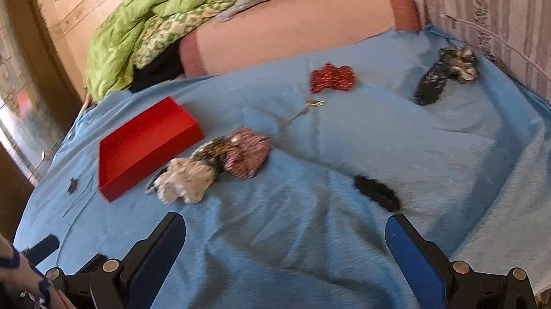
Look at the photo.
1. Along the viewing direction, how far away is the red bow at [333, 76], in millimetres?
The camera is 443mm from the red bow at [333, 76].
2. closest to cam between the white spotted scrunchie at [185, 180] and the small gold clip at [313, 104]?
The white spotted scrunchie is nearer.
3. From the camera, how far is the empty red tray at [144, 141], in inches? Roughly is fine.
The depth is 20in.
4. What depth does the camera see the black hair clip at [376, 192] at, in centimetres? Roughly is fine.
The black hair clip at [376, 192] sits about 23cm away.
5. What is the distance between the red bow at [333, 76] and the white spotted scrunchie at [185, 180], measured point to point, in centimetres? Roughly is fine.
Just about 32cm.
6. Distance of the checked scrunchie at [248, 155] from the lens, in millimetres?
337mm from the camera.
